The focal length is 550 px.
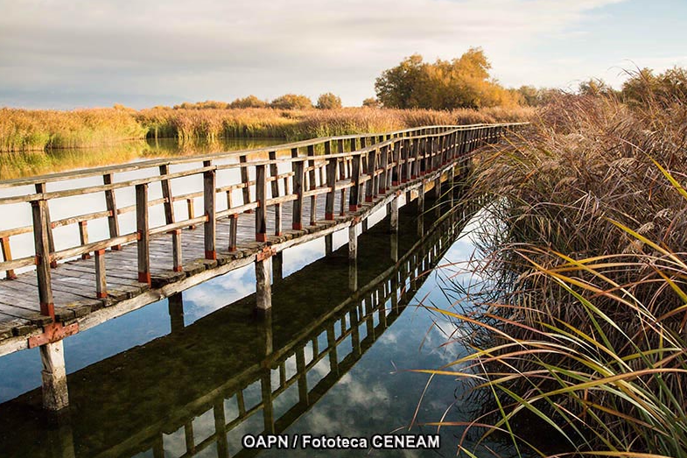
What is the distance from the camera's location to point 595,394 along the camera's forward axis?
3.46 meters

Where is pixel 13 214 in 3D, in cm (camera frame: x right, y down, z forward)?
(-781, -35, 1295)

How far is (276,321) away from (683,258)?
446 centimetres

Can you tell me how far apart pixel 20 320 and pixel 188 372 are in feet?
5.37

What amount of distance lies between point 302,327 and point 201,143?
2754cm

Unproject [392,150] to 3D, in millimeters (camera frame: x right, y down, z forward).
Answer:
(1023, -1644, 11460)

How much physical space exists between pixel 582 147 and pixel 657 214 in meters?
1.85

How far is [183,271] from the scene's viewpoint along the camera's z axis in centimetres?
545

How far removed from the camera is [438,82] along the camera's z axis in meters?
46.6

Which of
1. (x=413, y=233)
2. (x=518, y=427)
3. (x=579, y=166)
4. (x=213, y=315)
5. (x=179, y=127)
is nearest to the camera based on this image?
(x=518, y=427)

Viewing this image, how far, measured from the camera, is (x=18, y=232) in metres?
5.51

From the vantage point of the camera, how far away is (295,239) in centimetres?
720

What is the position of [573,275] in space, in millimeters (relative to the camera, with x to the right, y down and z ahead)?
(1664, 335, 3973)

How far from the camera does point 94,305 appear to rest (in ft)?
15.0

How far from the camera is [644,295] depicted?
11.8 ft

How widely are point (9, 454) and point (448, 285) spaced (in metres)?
5.54

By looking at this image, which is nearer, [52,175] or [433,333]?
[52,175]

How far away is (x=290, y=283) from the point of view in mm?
8144

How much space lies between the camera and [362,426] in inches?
174

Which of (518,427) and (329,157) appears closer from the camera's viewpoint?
(518,427)

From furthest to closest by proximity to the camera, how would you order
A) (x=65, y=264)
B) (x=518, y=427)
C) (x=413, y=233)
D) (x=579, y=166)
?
(x=413, y=233)
(x=65, y=264)
(x=579, y=166)
(x=518, y=427)

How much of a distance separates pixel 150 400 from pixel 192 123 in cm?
3265
